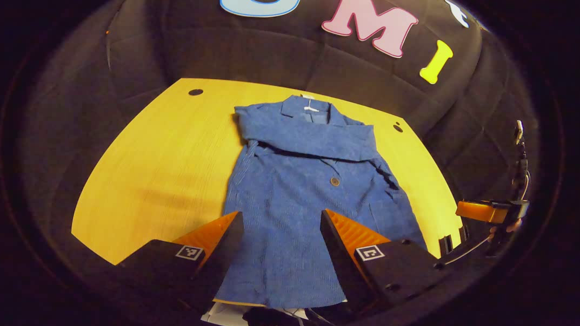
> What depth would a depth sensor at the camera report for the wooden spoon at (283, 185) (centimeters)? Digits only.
not visible
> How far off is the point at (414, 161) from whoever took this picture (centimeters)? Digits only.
49.3
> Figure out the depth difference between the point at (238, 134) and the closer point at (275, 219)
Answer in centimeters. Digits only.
13.4
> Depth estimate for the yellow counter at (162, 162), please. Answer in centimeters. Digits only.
29.0
